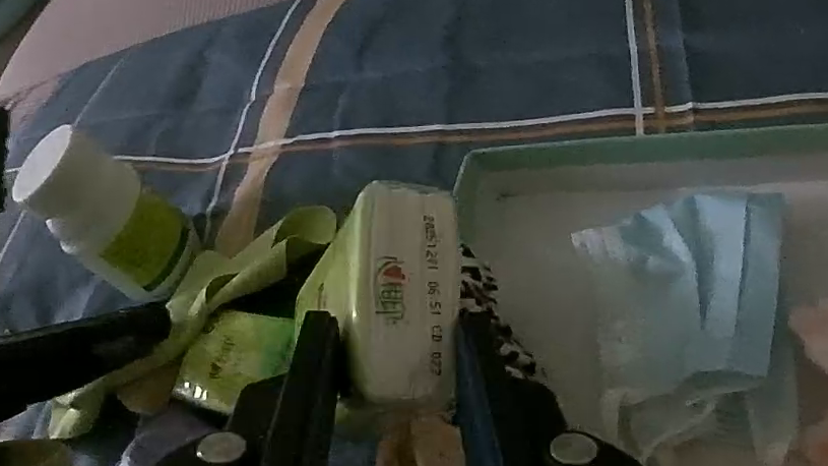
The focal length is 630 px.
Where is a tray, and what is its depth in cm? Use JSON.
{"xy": [784, 140], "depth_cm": 19.6}
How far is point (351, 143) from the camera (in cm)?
32.1
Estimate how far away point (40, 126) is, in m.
0.526
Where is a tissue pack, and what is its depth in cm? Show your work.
Position in the image: (400, 298)
Opposite edges: (370, 404), (385, 181)
Span in the image = sqrt((385 - 370)^2 + (404 - 181)^2) = 224 px
Actual span: about 4.5 cm
Depth = focal length * actual span / span in the image = 630 * 4.5 / 224 = 12.7 cm
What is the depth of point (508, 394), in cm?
9.8
